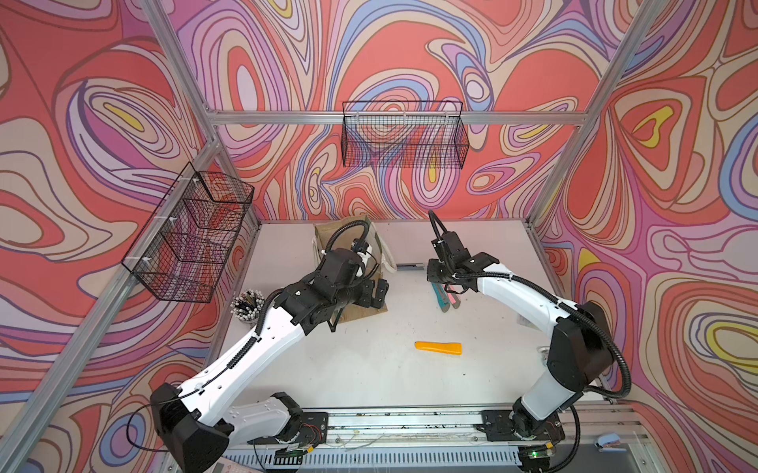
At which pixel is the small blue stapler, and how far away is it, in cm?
(612, 441), 71.7 cm
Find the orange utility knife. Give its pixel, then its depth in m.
(443, 348), 0.881 m
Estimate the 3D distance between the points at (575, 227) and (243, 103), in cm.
115.8
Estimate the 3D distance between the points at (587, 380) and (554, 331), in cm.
8.9
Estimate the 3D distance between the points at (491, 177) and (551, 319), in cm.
75.9
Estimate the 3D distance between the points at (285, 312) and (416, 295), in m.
0.59
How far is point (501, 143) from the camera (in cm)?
100.6
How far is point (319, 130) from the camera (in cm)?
96.6
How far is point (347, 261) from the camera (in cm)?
53.2
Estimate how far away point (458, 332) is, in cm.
92.0
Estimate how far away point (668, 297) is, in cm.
67.1
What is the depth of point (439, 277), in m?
0.78
